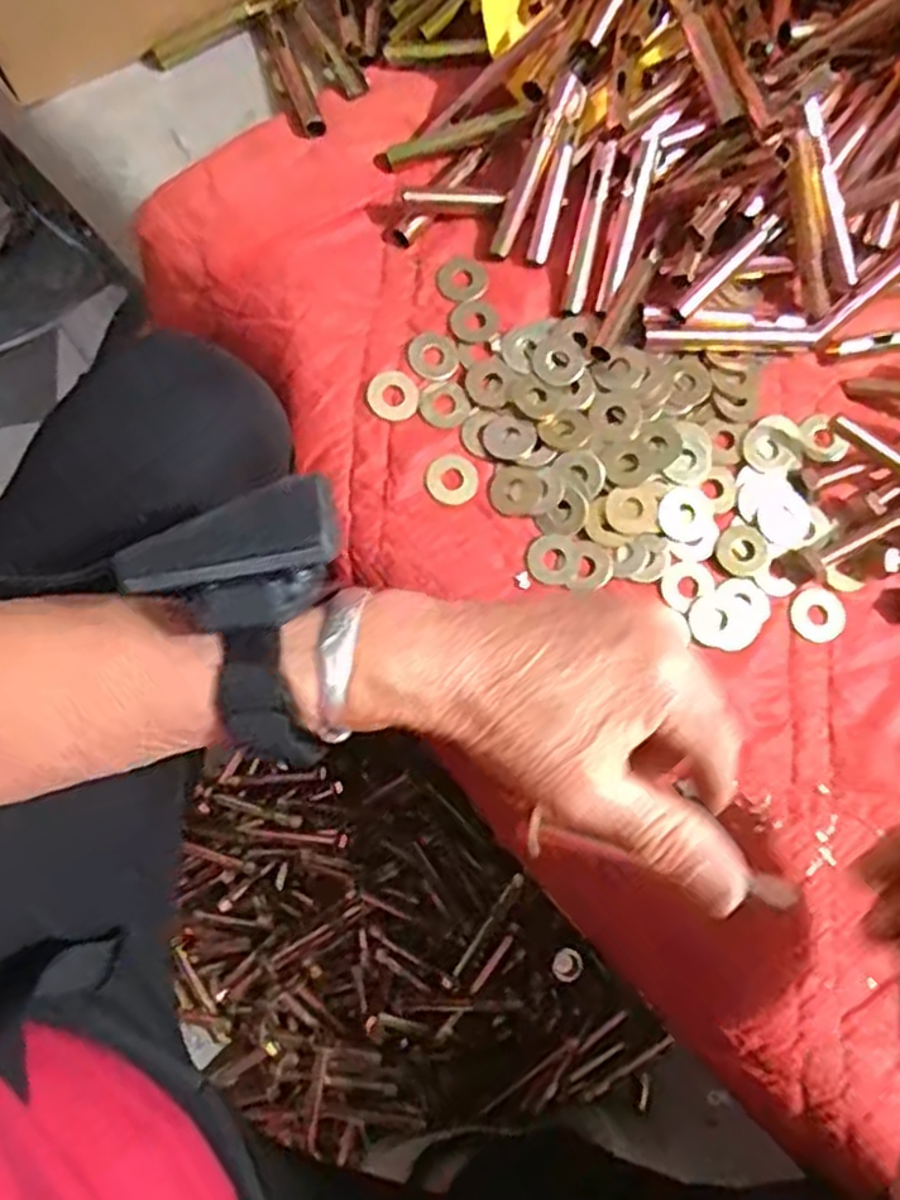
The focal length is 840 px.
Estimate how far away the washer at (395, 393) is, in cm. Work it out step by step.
Edge pixels: (364, 396), (419, 396)
Real span ≈ 2.6 cm
Apparent span = 419 - 364 = 55 px
Depth = focal length * real span / apparent span = 840 * 2.6 / 55 = 39.7 cm
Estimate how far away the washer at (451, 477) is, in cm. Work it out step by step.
Edge pixels: (424, 480), (479, 480)
Real span ≈ 2.6 cm
Apparent span = 479 - 424 = 55 px
Depth = focal length * real span / apparent span = 840 * 2.6 / 55 = 39.7 cm
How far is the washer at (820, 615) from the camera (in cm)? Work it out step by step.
Edge pixels: (817, 586), (817, 644)
Real span ≈ 2.7 cm
Apparent span = 644 - 586 = 58 px
Depth = focal length * real span / apparent span = 840 * 2.7 / 58 = 39.1 cm
